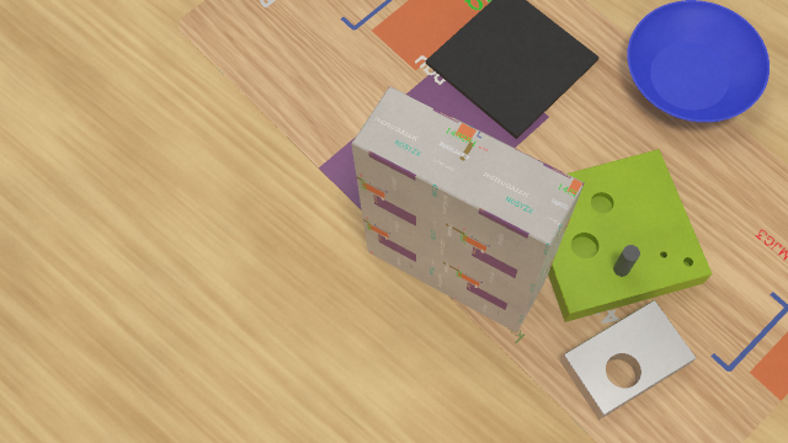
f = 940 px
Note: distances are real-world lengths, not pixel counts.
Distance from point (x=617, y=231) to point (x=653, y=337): 7 cm
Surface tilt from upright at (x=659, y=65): 89°
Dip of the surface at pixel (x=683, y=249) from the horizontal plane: 0°
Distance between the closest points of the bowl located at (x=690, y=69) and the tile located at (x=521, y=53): 2 cm
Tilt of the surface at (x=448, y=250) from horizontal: 90°
